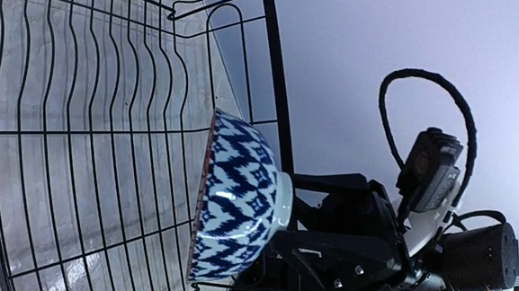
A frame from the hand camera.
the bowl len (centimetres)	8
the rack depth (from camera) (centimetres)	30
